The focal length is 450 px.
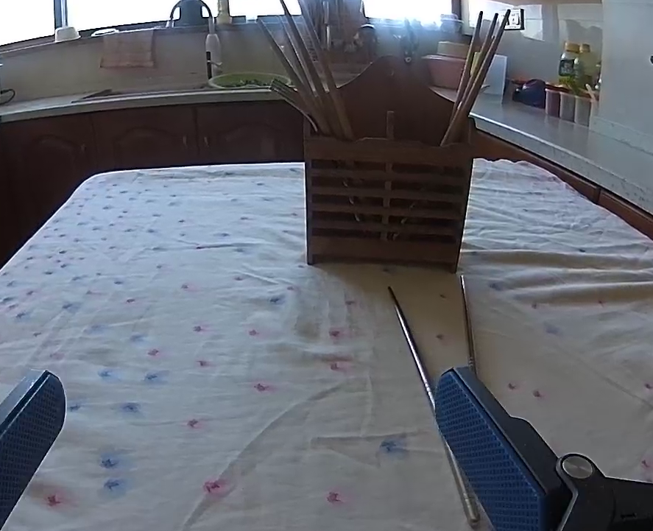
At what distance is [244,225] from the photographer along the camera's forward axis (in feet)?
1.599

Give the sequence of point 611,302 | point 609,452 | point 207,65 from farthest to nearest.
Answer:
point 207,65, point 611,302, point 609,452

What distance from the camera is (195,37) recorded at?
5.556ft

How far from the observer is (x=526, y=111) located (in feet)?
3.944

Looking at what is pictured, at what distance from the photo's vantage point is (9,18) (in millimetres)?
1597

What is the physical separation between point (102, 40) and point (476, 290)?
6.332 feet

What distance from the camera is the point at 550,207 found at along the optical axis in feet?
1.928

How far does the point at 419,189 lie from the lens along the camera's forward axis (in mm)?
381

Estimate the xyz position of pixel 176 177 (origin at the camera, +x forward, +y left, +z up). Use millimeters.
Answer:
(643, 222, 131)

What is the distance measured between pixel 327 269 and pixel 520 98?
1378 mm

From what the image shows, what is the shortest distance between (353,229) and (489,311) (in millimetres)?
138

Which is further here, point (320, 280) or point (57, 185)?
point (57, 185)

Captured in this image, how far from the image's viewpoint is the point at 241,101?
135.9 cm

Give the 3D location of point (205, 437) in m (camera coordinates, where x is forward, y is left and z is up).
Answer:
(0.222, 0.061, -0.092)

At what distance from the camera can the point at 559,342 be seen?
1.025ft

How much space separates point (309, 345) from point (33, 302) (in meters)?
0.229

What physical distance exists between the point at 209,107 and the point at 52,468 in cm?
133.3

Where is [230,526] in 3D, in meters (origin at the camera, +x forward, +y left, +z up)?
(0.176, 0.038, -0.117)

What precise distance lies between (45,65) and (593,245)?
2.124m

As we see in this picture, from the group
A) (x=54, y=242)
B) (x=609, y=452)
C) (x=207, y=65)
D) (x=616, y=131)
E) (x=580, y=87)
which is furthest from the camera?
(x=207, y=65)

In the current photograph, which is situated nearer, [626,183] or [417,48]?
[626,183]

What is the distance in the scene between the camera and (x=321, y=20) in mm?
1594

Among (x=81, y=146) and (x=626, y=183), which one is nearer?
(x=626, y=183)
